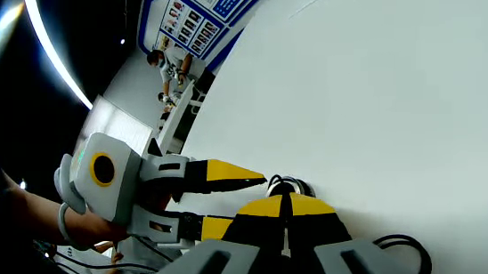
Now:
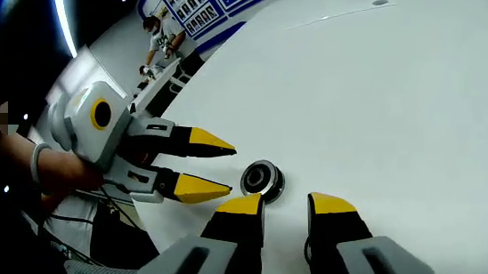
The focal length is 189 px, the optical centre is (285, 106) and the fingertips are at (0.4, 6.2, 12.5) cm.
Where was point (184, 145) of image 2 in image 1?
[203, 183]
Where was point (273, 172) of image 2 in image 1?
[298, 190]
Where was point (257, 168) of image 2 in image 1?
[280, 188]
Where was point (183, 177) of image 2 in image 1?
[208, 220]
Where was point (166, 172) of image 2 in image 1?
[188, 216]
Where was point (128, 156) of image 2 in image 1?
[147, 203]
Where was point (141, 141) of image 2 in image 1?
[157, 184]
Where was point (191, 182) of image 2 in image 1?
[217, 225]
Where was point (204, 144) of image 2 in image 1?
[224, 179]
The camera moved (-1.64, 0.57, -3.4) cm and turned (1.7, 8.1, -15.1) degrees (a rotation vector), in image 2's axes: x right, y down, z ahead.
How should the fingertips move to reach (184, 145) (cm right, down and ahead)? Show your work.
Match in image 1: (203, 183)
Lens distortion: too large to triangulate
Depth ≈ 16.2 cm
Right of the camera ≈ -9.8 cm
Down from the camera ≈ 3.8 cm
From the fingertips = (right, down, depth) - fingertips = (-9.8, 3.8, 16.2) - (0.4, 6.2, 12.5) = (-10.2, -2.4, 3.7) cm
Would closing now pinch that exact spot? no
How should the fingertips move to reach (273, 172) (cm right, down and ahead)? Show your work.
Match in image 1: (298, 190)
Lens distortion: small
With the camera's turn undone = (298, 190) rotated by (-1.7, -8.1, 15.1) degrees = (248, 194)
Parallax in x = 248 - 273 = -25 px
Pixels from centre = 248 - 285 = -37 px
Depth = (focal length × move right - pixels from centre × move ahead) / parallax = (189 × (-1.64) - (-37) × (-3.4)) / (-25) = (-309.96 - 125.8) / (-25) = -435.76 / (-25) = 17.4 cm
Right of the camera ≈ -1.2 cm
Down from the camera ≈ 6.4 cm
From the fingertips = (right, down, depth) - fingertips = (-1.2, 6.4, 17.4) - (0.4, 6.2, 12.5) = (-1.6, 0.2, 4.9) cm
Would closing now pinch that exact spot? no
